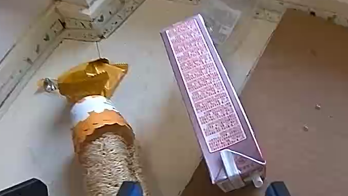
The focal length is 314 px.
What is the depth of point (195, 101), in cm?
22.5
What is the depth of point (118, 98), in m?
0.339
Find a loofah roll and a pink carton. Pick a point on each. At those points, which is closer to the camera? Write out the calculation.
Loofah roll: pixel (107, 159), depth ≈ 24.7 cm
Pink carton: pixel (212, 108), depth ≈ 22.0 cm
Compare the depths: 22.0 < 24.7
Answer: pink carton
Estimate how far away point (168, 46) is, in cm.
25.0
